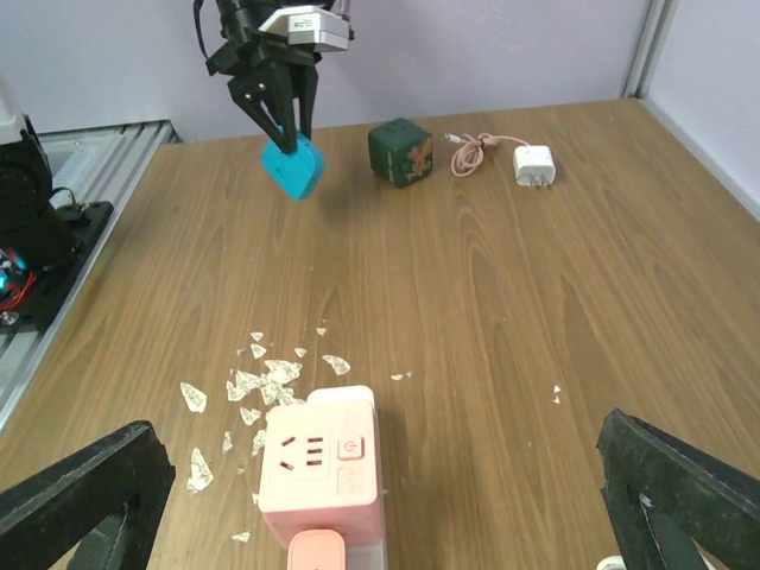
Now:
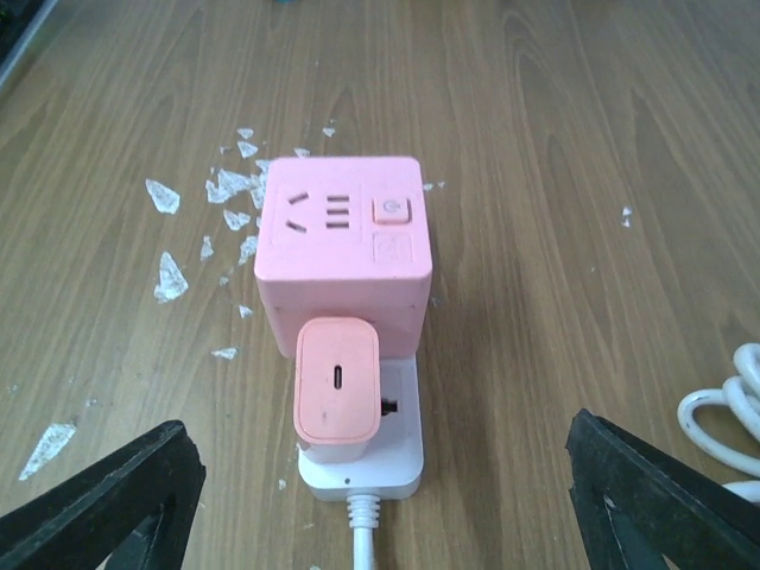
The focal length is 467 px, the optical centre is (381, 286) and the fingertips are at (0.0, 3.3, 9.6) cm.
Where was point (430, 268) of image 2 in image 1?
[376, 494]
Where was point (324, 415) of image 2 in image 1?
out of view
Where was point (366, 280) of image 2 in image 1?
[332, 507]
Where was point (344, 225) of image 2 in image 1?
[319, 462]
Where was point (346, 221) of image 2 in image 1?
[320, 459]
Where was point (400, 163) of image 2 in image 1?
[358, 403]
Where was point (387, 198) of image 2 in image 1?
[348, 439]
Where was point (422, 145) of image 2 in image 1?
[394, 339]
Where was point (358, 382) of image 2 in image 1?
out of view
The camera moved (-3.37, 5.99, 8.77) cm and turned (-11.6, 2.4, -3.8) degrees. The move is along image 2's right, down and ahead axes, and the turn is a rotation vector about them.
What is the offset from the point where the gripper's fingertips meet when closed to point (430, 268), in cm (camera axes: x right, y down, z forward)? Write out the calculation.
Same point in image 1: (376, 494)
Lens distortion: small
Without the rotation = (376, 494) rotated by (11.6, -2.4, 3.8) degrees = (347, 388)
Shift in y = 388 - 268 = 120 px
Pixels from centre = 388 - 286 = 102 px
Depth = (focal length × move down - pixels from centre × move ahead) / shift = (467 × 5.99 - 102 × 8.77) / 120 = (2797.33 - 894.54) / 120 = 1902.79 / 120 = 15.9 cm
Right of the camera = (x - centre x) × depth / focal length = (430 - 381) × 15.9 / 467 = 1.7 cm
Down from the camera = (y - centre y) × depth / focal length = (268 - 286) × 15.9 / 467 = -0.6 cm
Offset = (right, down, depth) - fingertips = (1.7, -0.6, 15.9) - (0.0, 3.3, 9.6) = (1.7, -3.9, 6.3) cm
Would the fingertips close on that exact spot? no
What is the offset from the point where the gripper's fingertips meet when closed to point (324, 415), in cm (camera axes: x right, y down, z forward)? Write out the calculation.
Same point in image 1: out of view, so can't triangulate
Estimated depth ≈ 14.5 cm
Right of the camera = (x - centre x) × depth / focal length = (324 - 381) × 14.5 / 467 = -1.8 cm
Down from the camera = (y - centre y) × depth / focal length = (415 - 286) × 14.5 / 467 = 4.0 cm
Offset = (right, down, depth) - fingertips = (-1.8, 4.0, 14.5) - (0.0, 3.3, 9.6) = (-1.8, 0.7, 4.9) cm
Would the fingertips close on that exact spot? no
